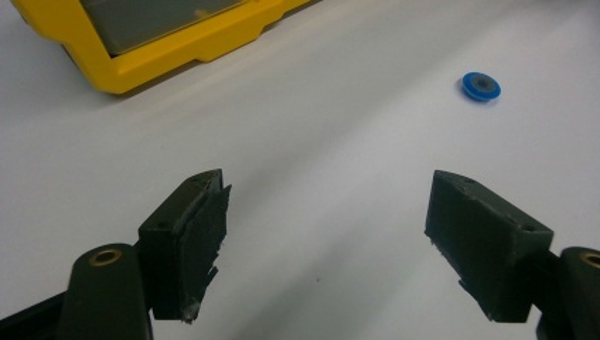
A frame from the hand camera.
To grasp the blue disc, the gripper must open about 3 centimeters.
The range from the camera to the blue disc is 23 centimeters.
